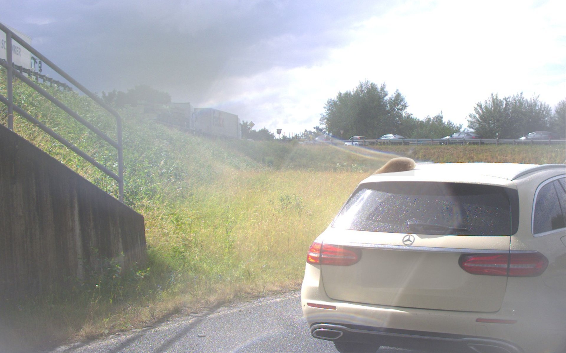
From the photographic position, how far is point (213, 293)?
11476 mm

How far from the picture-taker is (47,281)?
11238mm

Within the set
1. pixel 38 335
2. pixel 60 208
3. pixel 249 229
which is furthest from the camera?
pixel 249 229

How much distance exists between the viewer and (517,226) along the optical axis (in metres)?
6.02

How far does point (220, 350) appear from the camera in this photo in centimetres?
793

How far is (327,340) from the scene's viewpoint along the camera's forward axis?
659cm

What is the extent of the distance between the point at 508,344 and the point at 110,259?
23.0 feet

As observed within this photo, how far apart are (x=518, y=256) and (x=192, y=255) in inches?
320

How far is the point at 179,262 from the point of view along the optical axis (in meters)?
13.4

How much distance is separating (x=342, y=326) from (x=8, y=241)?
17.9 feet

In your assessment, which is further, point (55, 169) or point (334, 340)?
point (55, 169)

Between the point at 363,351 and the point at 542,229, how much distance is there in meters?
1.40

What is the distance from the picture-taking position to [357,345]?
6465 millimetres

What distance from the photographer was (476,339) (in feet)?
19.9

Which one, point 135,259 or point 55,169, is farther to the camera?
point 135,259

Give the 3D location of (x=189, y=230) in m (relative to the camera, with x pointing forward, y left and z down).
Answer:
(16.35, 1.48, 0.93)

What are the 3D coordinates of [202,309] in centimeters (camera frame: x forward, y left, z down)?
(1001, 77, 134)

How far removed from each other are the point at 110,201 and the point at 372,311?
6441 mm

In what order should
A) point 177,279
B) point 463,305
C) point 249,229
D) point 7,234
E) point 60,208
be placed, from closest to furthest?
point 463,305 → point 7,234 → point 60,208 → point 177,279 → point 249,229

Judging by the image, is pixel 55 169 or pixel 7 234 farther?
pixel 55 169

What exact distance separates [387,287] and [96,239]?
633 cm

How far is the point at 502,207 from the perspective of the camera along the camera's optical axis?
6.20 m

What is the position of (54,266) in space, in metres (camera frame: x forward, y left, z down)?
(11.41, 2.56, 1.05)
